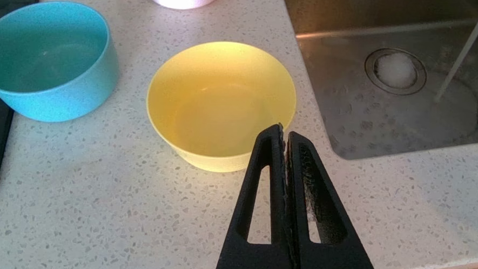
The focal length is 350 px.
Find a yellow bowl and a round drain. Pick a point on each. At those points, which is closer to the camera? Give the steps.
Yellow bowl: at (220, 92), depth ≈ 33.8 cm
Round drain: at (395, 70), depth ≈ 62.7 cm
Depths: 33.8 < 62.7
Closer: yellow bowl
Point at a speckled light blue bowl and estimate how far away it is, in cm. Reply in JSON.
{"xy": [45, 61], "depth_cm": 35.6}
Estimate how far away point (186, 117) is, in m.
0.326
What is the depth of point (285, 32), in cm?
38.4
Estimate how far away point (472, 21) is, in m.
0.697
